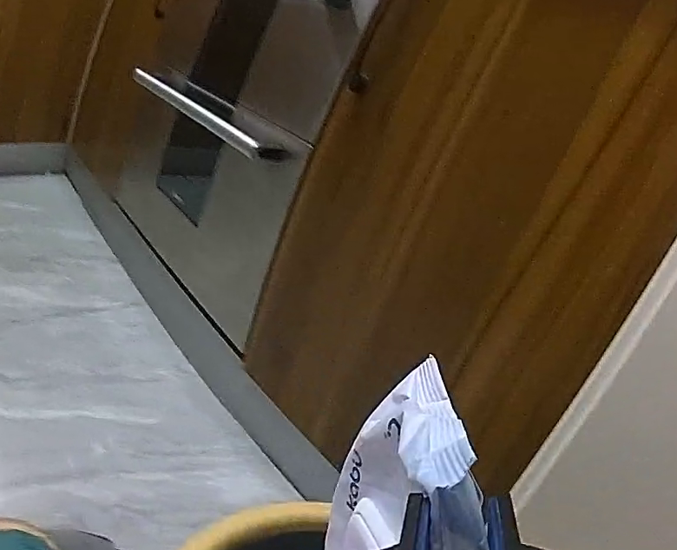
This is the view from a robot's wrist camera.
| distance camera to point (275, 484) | 28 inches. |
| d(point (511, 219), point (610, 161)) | 4 inches. |
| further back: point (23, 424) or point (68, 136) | Point (68, 136). |
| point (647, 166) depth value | 15 inches. |
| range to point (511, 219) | 18 inches. |
